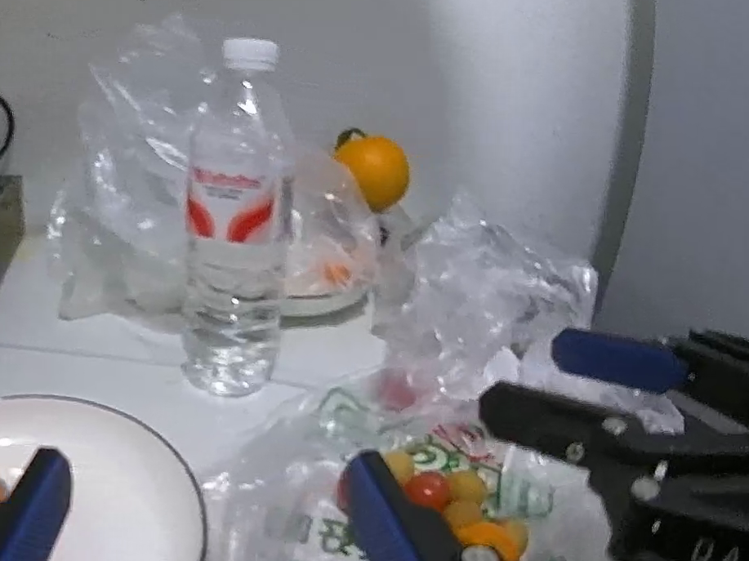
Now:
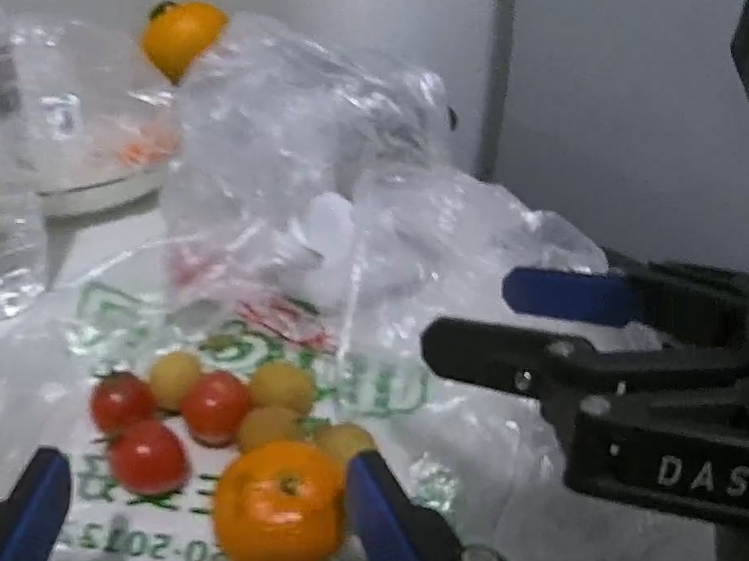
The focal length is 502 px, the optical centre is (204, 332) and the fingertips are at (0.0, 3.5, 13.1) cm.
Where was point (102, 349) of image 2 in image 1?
[341, 442]
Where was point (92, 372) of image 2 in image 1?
[335, 459]
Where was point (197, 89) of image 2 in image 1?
[429, 250]
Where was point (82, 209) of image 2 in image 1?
[295, 313]
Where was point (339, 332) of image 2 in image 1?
[504, 454]
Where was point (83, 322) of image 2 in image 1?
[326, 418]
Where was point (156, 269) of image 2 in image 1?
[384, 387]
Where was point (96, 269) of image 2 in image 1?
[342, 378]
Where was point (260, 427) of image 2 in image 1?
[459, 514]
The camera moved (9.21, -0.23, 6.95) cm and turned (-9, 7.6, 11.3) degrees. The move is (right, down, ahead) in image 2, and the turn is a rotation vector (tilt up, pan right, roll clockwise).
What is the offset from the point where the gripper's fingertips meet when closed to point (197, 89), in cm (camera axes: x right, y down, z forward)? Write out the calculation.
Same point in image 1: (429, 250)
Lens distortion: too large to triangulate
Depth by eye ≈ 22.9 cm
Right of the camera ≈ -0.3 cm
Down from the camera ≈ -12.1 cm
From the fingertips = (right, down, depth) - fingertips = (-0.3, -12.1, 22.9) - (0.0, 3.5, 13.1) = (-0.3, -15.6, 9.8) cm
Between the fingers? no
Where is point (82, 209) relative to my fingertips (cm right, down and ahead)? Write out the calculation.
Same point in image 1: (295, 313)
Lens distortion: small
Corrected for the turn = (295, 313) rotated by (9, -7.6, -11.3) degrees = (216, 223)
Shift in x = 216 - 82 = 134 px
Pixels from centre = 216 - 204 = 12 px
Depth = (focal length × move right - pixels from centre × move ahead) / shift = (502 × 9.21 - 12 × 6.95) / 134 = (4623.42 - 83.4) / 134 = 4540.02 / 134 = 33.9 cm
Right of the camera ≈ -8.5 cm
Down from the camera ≈ -8.7 cm
From the fingertips = (right, down, depth) - fingertips = (-8.5, -8.7, 33.9) - (0.0, 3.5, 13.1) = (-8.5, -12.2, 20.8) cm
Between the fingers? no
